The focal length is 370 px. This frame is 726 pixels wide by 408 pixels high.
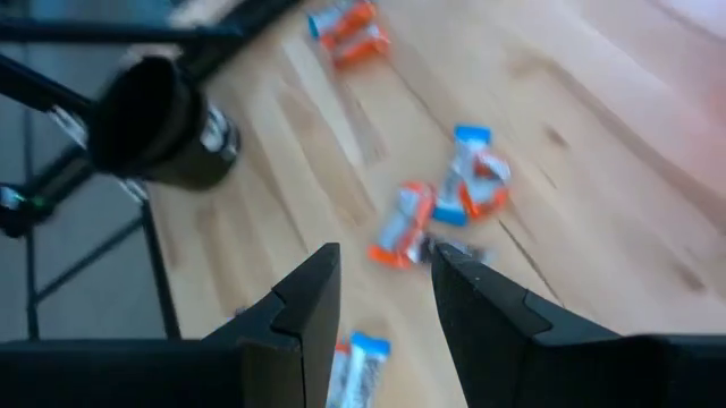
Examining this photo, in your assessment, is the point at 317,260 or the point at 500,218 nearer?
the point at 317,260

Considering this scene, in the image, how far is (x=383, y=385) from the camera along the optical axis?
32.0 centimetres

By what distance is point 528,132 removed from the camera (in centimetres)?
33.6

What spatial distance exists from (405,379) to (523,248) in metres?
0.15

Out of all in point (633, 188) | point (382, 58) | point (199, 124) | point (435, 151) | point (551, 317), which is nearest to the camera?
point (551, 317)

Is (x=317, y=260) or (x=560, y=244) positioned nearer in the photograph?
(x=317, y=260)

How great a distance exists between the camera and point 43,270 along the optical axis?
1.96 m

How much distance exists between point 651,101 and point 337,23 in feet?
1.10

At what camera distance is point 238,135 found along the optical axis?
477 mm

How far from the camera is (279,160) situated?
443mm

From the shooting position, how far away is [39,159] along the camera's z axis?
2.29 meters

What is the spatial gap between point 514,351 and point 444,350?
272 mm

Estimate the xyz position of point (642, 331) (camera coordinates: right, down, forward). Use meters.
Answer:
(0.203, 0.094, 0.262)

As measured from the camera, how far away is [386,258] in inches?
13.35

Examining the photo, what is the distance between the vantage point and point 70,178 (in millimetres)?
578

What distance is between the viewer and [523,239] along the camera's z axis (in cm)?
31.1

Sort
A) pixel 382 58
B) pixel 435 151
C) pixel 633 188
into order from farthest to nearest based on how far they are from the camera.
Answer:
pixel 382 58 > pixel 435 151 > pixel 633 188

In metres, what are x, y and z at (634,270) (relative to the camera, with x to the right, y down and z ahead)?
(0.207, 0.052, 0.274)

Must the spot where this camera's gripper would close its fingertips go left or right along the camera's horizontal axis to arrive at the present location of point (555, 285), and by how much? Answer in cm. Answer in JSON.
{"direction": "right", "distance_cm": 14.5}

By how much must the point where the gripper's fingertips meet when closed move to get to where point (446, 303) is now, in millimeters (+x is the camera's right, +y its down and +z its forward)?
(11, 7, -17)

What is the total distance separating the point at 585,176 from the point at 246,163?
0.37 m

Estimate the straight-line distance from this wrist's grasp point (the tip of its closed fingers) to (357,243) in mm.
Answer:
263

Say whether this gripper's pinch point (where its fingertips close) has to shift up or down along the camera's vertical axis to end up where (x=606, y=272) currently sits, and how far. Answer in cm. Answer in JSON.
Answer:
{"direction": "down", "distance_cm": 3.6}

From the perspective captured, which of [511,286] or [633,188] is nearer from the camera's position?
[511,286]

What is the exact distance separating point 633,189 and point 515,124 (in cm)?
11.0

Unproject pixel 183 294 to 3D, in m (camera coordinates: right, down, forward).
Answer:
(-0.212, 0.111, 0.440)

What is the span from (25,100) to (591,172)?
2.060 feet
